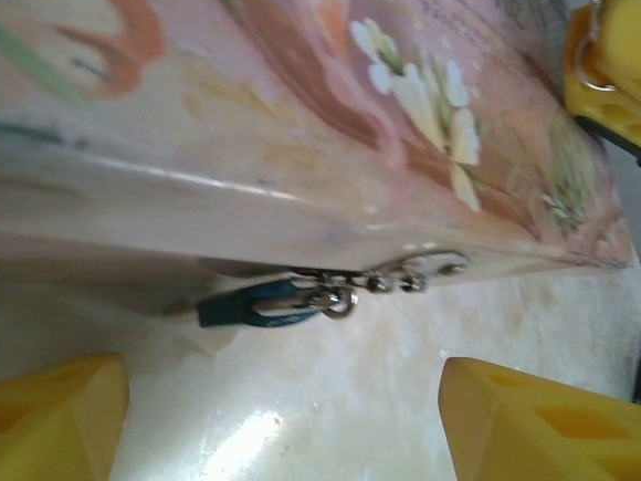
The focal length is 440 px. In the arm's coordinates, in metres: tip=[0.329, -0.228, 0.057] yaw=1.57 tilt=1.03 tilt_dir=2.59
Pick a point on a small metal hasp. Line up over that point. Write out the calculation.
Small metal hasp: pixel (412, 278)
Going straight down, the gripper lands at: (184, 378)
Offset right in the picture ≈ 0.006 m
Offset up in the picture ≈ 0.018 m
Picture right, in the arm's axes = (cos(yaw), sin(yaw)) = (cos(1.57), sin(1.57)) = (0.001, 1.000)
Picture up, in the arm's axes = (-sin(yaw), cos(yaw)) = (-1.000, 0.001)
Move = offset right × picture right + offset up × picture up = 0.006 × (0.001, 1.000) + 0.018 × (-1.000, 0.001) = (-0.018, 0.006) m
Goal = tip + move = (0.329, -0.228) + (-0.018, 0.006) = (0.311, -0.222) m
Length of the move = √((-0.018)² + 0.006²) = 0.019 m
Lined up already (within 0.02 m)? 0.019 < 0.02, so yes
